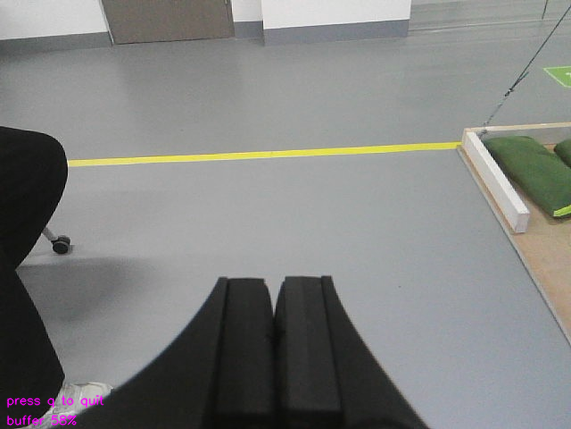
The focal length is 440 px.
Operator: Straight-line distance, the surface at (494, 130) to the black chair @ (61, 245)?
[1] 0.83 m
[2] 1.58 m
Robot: 2
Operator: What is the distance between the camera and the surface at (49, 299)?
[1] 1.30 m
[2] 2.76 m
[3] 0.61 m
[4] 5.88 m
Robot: 1
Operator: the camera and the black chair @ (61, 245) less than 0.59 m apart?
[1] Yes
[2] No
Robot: 2
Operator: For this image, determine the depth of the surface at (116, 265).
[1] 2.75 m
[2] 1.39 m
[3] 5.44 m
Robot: 2
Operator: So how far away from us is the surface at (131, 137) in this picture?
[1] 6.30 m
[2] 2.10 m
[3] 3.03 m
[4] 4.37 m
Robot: 2
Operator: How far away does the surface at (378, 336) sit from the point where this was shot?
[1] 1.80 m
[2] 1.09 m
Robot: 2
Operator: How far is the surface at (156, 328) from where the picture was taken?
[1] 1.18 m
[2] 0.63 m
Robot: 1
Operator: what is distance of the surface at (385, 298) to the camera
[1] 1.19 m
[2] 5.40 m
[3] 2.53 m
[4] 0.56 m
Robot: 1
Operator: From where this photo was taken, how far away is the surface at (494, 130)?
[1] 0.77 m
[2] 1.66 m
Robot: 2
